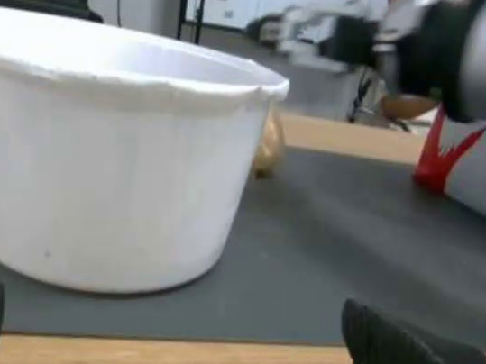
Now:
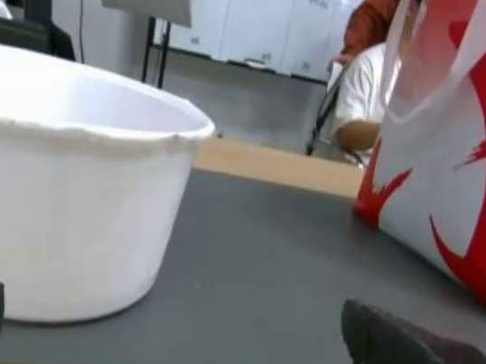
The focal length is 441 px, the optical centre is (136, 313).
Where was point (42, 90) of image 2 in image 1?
[97, 60]
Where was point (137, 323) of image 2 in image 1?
[207, 293]
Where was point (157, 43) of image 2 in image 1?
[190, 20]
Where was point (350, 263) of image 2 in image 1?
[419, 230]
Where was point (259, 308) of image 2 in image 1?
[329, 277]
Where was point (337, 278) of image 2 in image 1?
[408, 246]
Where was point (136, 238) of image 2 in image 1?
[210, 202]
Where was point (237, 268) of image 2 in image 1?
[302, 237]
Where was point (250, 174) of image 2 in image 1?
[301, 143]
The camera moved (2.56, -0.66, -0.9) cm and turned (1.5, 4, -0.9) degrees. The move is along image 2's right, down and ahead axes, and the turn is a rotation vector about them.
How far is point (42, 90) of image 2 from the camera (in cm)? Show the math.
Match in image 1: (97, 60)
Lens distortion: small, but non-square pixels can throw off triangulation
Depth by eye ≈ 38.7 cm
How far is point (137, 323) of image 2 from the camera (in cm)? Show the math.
Match in image 1: (207, 293)
Lens distortion: small
With the camera's turn undone = (207, 293) rotated by (-1.5, -4, 0.9) degrees = (176, 306)
Shift in x = 176 - 137 = 39 px
Pixels from centre = 176 - 136 = 40 px
Depth = (focal length · move right - pixels from centre · move ahead) / shift = (441 · 2.56 - 40 · (-0.9)) / 39 = (1128.96 - (-36)) / 39 = 1164.96 / 39 = 29.9 cm
